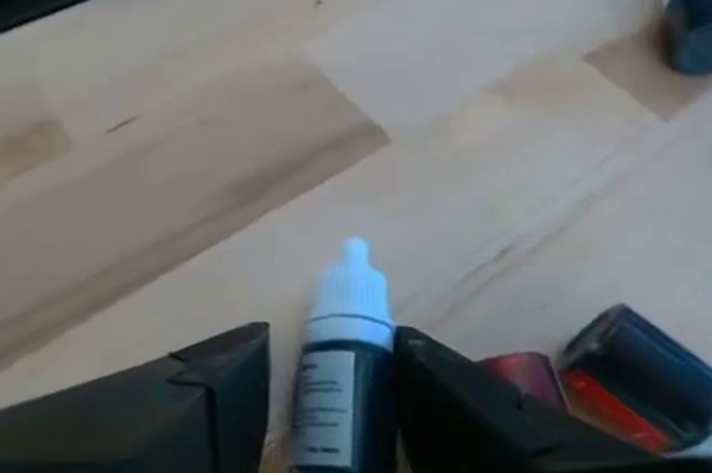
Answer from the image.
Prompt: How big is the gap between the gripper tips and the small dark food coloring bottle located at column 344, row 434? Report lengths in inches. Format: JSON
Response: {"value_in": 0.8}

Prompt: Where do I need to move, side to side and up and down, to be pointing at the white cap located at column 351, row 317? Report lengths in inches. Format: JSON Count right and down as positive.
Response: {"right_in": 0.1, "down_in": -0.3}

